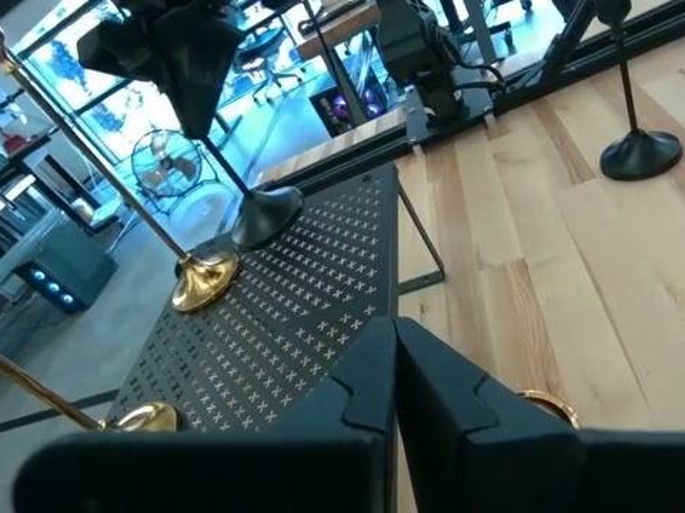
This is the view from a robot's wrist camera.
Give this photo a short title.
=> Gripper view of a tilted workspace
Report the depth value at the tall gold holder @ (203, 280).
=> The depth is 38.4 cm.
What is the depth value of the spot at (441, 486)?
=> I'd estimate 6.8 cm.
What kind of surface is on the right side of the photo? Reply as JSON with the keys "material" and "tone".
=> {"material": "wood", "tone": "light"}
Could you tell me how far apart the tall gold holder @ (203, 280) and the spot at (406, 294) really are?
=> They're about 21.0 cm apart.
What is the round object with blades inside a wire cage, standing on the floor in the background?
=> It is a fan.
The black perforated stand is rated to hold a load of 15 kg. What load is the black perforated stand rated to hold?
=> The black perforated stand is rated to hold 15 kg.
